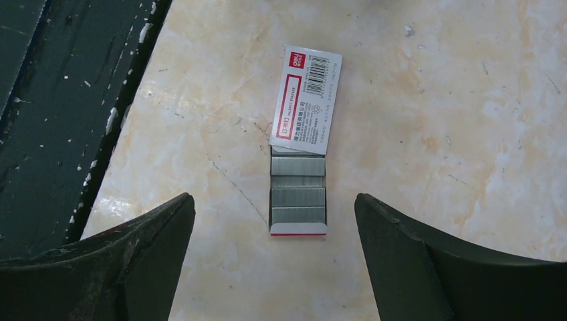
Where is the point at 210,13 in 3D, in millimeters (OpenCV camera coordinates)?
(-51, -104, 200)

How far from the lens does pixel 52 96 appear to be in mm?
188

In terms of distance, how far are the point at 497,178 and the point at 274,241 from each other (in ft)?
0.568

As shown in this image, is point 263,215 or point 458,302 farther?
point 263,215

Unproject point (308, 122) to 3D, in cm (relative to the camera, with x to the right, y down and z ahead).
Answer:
(1.6, -2.7, 19.1)

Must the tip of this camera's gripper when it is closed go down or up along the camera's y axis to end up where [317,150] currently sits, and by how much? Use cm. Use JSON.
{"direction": "up", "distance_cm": 2.9}

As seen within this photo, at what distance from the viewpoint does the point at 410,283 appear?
0.292 feet

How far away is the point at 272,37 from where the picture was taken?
20.3cm

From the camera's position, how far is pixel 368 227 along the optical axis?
5.08 inches

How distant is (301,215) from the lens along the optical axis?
0.193m

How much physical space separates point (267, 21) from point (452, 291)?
194mm

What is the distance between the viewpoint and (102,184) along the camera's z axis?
0.193 meters

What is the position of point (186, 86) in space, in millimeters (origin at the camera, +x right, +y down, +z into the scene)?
(-66, -52, 198)

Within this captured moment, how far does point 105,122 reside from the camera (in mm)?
191

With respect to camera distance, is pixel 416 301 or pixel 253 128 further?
pixel 253 128

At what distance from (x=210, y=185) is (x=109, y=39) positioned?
4.69 inches

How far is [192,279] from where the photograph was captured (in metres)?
0.197

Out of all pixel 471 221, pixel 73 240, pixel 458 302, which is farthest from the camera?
pixel 471 221

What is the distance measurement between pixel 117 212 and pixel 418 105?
0.225 meters

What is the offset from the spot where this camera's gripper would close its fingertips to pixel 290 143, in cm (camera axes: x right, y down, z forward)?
(0.8, -3.3, 4.1)

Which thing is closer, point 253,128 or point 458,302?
point 458,302

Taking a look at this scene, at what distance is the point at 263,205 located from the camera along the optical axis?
0.659 feet

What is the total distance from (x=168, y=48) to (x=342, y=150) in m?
0.139

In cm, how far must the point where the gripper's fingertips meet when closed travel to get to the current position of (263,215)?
5.5

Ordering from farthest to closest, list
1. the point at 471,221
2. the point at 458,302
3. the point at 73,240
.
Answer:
the point at 471,221 > the point at 73,240 > the point at 458,302

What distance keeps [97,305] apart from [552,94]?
0.305m

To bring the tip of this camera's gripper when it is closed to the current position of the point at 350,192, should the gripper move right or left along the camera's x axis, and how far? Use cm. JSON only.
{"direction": "right", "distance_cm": 5.1}
